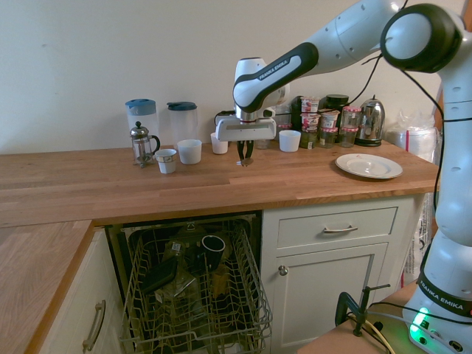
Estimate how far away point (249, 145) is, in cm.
100.8
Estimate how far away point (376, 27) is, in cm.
58.1
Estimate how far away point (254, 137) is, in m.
0.99
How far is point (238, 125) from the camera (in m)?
0.96
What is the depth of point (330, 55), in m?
0.66
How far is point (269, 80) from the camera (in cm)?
73.2
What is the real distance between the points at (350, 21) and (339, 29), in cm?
2.6
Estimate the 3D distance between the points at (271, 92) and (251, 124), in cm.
22.6
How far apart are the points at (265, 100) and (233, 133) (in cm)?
20.8
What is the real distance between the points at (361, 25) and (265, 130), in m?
0.45
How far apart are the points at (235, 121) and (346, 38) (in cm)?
42.1
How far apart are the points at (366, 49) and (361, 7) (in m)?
0.08
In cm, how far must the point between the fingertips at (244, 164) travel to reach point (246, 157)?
3.2
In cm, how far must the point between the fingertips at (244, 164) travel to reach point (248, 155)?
4.0
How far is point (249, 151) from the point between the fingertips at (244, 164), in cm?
5.4
